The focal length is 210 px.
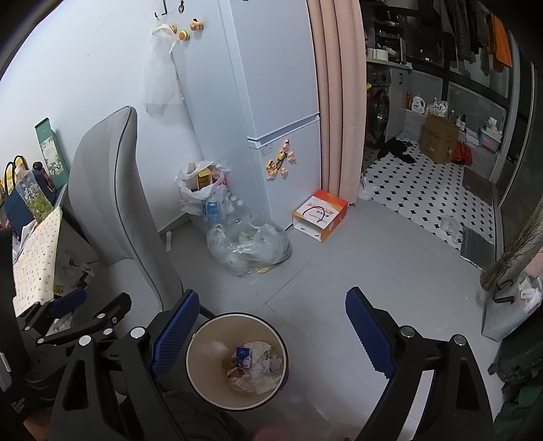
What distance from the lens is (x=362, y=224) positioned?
44.74 inches

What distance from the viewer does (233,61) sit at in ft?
1.708

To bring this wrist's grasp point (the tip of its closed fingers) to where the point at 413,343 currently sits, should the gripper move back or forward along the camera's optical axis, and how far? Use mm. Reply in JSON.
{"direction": "back", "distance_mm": 70}

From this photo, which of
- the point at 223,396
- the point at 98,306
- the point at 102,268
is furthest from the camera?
the point at 102,268

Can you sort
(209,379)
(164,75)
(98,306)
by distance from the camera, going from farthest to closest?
1. (164,75)
2. (98,306)
3. (209,379)

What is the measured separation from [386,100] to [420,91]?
1041 mm

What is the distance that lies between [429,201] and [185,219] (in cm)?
174.6

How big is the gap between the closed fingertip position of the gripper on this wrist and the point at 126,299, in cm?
13.8

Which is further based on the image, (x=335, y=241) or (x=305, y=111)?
(x=335, y=241)

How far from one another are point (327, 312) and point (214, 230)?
61.6 cm

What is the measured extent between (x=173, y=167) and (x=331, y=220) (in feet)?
3.091

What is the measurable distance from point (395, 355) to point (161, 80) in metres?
1.204

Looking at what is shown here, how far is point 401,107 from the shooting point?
1.630m

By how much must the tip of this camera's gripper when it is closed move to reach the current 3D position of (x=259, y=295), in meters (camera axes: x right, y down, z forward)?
(-0.054, 0.254, 0.802)

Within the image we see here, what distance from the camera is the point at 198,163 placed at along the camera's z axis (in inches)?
43.00

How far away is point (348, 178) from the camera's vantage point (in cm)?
106.4

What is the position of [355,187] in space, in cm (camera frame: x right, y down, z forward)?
(47.8, -25.9, 110.3)

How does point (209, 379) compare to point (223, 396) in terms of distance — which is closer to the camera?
point (223, 396)

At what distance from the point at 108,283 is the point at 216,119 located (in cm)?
79.3

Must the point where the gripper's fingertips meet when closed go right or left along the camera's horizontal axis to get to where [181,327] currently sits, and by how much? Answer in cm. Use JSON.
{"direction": "left", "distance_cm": 4.5}

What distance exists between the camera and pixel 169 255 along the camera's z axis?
1160 mm

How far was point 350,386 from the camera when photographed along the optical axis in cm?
59.1

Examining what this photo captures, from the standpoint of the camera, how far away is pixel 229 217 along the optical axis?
3.381ft

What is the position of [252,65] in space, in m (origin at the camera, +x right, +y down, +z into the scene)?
(-0.064, -0.568, 0.541)

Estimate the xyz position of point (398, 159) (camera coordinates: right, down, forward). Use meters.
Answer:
(1.208, -0.693, 1.618)

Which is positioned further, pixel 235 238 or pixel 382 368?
pixel 235 238

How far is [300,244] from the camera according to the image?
1104 mm
